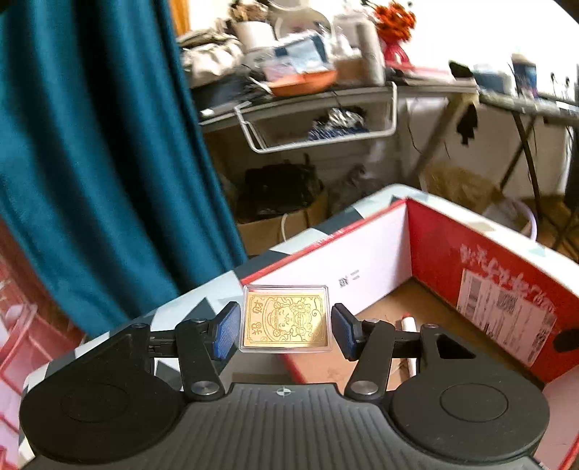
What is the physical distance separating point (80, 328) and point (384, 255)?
1.682 ft

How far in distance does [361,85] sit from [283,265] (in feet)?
1.55

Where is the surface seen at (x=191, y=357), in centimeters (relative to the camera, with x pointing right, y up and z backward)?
(-2.8, -3.3, -7.2)

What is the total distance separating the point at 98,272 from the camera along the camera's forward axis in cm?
37.2

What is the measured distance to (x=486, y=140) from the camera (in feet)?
3.34

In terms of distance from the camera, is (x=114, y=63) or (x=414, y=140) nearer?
(x=114, y=63)

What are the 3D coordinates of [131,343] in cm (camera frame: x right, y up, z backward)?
(-5.2, -3.3, -7.7)

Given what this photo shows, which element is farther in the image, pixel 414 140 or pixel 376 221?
pixel 414 140

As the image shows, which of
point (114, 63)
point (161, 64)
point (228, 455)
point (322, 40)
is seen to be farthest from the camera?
point (322, 40)

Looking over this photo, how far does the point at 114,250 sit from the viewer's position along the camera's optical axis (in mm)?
360

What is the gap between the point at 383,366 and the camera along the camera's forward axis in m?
0.07

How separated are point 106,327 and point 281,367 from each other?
0.35m

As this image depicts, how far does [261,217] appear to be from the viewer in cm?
87.7

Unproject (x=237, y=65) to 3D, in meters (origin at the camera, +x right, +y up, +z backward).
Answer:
(-0.123, 0.456, -0.573)

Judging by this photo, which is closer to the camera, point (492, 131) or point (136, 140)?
point (136, 140)

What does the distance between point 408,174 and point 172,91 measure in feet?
3.35

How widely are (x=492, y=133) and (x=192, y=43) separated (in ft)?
4.48

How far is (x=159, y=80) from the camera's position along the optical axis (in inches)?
15.32

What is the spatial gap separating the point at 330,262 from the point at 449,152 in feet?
3.92

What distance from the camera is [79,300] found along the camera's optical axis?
362mm

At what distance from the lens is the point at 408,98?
497mm

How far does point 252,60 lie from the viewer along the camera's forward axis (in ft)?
2.26

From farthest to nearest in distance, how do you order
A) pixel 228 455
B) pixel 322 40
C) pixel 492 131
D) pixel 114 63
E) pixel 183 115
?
1. pixel 492 131
2. pixel 322 40
3. pixel 183 115
4. pixel 114 63
5. pixel 228 455
